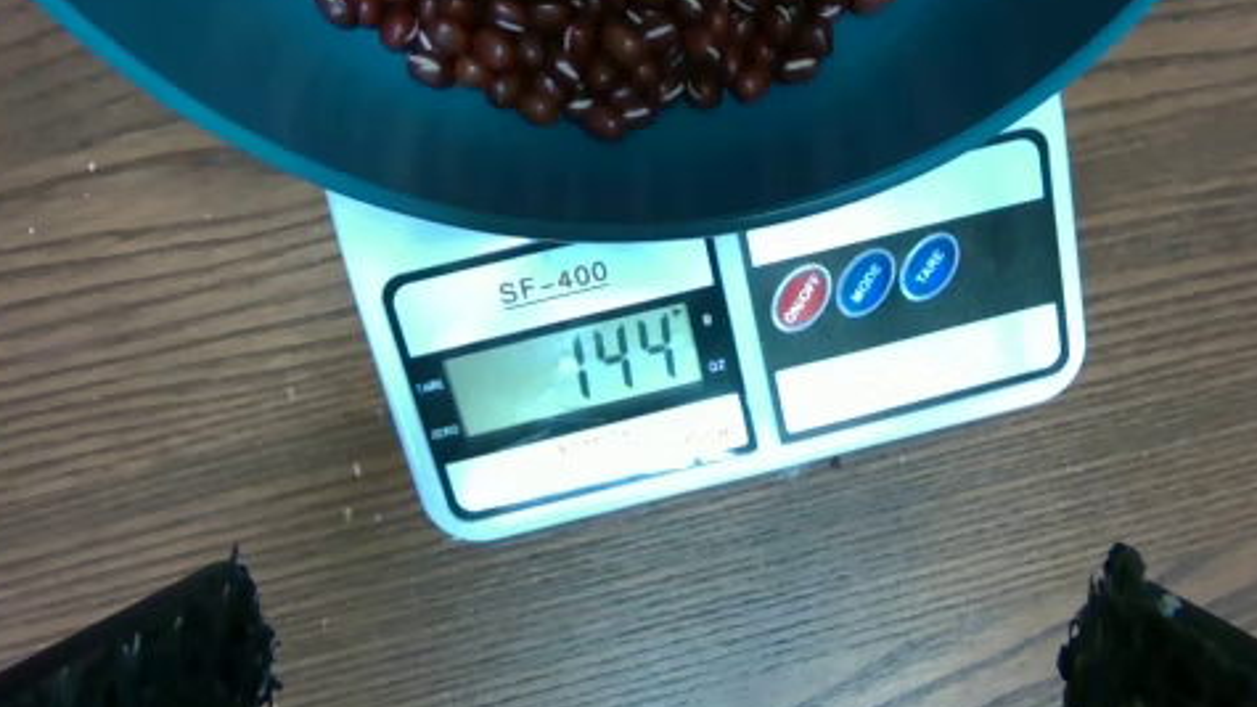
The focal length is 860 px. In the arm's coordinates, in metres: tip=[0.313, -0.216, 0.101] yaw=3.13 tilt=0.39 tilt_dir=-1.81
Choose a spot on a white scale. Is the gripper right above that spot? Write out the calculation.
White scale: at (617, 374)
Spot straight below the gripper: (646, 432)
Error right in the picture ~ -0.006 m
Error up in the picture ~ 0.013 m
Picture right, in the arm's axes = (cos(yaw), sin(yaw)) = (cos(3.13), sin(3.13)) = (-1.000, 0.012)
Picture up, in the arm's axes = (-sin(yaw), cos(yaw)) = (-0.012, -1.000)
Move = error right * picture right + error up * picture up = -0.006 * (-1.000, 0.012) + 0.013 * (-0.012, -1.000) = (0.006, -0.013) m
New position = tip + move = (0.313, -0.216) + (0.006, -0.013) = (0.319, -0.229) m
Length of the move = sqrt(0.006**2 + (-0.013)**2) = 0.014 m
Lined up (within 0.02 m)? 0.014 < 0.02, so yes
